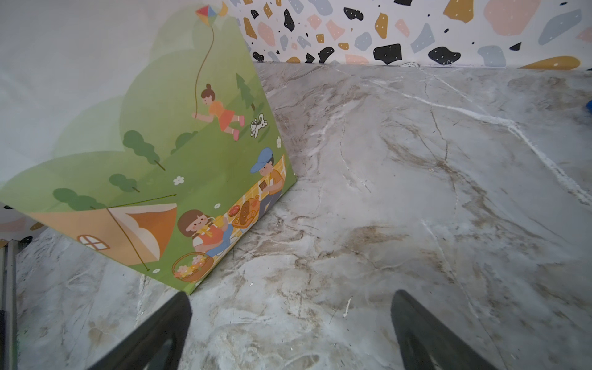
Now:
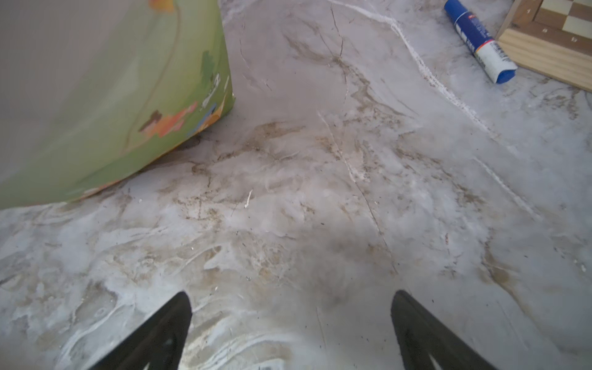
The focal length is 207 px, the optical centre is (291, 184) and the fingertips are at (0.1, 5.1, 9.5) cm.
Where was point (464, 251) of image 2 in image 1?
out of view
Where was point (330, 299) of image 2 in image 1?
out of view
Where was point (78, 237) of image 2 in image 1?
[204, 307]
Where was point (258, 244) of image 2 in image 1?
[357, 367]
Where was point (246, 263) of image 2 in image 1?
out of view
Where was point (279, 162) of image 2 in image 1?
[380, 271]
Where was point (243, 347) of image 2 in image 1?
out of view
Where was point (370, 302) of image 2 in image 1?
out of view
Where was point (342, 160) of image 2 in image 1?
[456, 284]
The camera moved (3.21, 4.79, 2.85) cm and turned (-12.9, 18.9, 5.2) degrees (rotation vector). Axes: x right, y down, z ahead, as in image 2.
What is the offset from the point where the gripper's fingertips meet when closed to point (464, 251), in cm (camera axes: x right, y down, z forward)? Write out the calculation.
Same point in image 1: out of view, so can't triangulate
Depth by eye ≈ 17.1 cm
Right of the camera ≈ 14.3 cm
Down from the camera ≈ 5.2 cm
From the fingertips = (right, down, depth) - fingertips = (14.3, 5.2, 17.1) - (0.1, 5.1, 9.5) = (14.2, 0.1, 7.6) cm
If I closed now, would that point be between the fingertips? no
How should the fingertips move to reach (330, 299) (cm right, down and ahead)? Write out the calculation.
Same point in image 1: out of view, so can't triangulate
Depth by eye ≈ 16.5 cm
Right of the camera ≈ 3.1 cm
Down from the camera ≈ 8.6 cm
From the fingertips = (right, down, depth) - fingertips = (3.1, 8.6, 16.5) - (0.1, 5.1, 9.5) = (3.0, 3.5, 7.0) cm
If I closed now, would that point be between the fingertips? no
